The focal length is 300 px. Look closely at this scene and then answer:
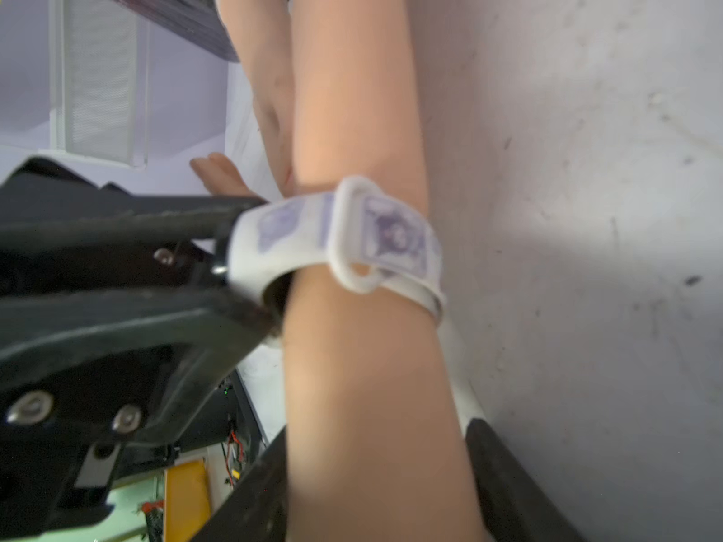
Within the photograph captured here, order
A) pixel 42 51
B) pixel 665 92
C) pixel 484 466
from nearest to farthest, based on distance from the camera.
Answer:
pixel 665 92 < pixel 484 466 < pixel 42 51

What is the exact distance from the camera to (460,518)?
6.0cm

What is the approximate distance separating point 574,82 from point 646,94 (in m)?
0.016

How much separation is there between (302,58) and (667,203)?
9.2cm

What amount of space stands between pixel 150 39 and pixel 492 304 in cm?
69.8

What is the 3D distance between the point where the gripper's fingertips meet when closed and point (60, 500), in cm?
10.0

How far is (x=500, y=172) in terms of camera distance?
0.291ft

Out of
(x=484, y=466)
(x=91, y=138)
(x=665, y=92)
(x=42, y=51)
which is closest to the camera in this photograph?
(x=665, y=92)

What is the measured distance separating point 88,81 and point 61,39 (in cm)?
4.2

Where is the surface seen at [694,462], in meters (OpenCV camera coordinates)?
(0.065, 0.035, 0.056)

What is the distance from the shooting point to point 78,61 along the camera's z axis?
0.401 m

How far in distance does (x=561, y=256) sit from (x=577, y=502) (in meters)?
0.058

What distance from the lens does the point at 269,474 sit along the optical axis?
7.4cm

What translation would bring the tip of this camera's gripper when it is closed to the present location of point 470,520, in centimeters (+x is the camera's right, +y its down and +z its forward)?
(1.5, -0.1, -3.4)

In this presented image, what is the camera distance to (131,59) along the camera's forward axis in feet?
1.495

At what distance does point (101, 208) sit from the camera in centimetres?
7.8

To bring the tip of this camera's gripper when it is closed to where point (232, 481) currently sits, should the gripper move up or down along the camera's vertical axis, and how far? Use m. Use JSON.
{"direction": "down", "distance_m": 0.211}

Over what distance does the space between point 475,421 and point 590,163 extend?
0.073m

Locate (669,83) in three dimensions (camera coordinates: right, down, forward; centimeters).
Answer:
(6.1, -3.5, 5.6)

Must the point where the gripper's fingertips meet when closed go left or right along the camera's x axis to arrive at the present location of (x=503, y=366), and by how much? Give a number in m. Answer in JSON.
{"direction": "right", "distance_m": 0.037}

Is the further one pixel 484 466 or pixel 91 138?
pixel 91 138

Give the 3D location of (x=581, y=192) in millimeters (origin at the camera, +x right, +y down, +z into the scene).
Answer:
(54, -18, 70)

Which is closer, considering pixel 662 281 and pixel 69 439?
pixel 662 281

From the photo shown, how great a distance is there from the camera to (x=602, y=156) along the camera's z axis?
0.066 metres

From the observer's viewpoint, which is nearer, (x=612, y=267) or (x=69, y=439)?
(x=612, y=267)

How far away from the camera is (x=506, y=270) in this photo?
0.089 m

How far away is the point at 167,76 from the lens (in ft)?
1.851
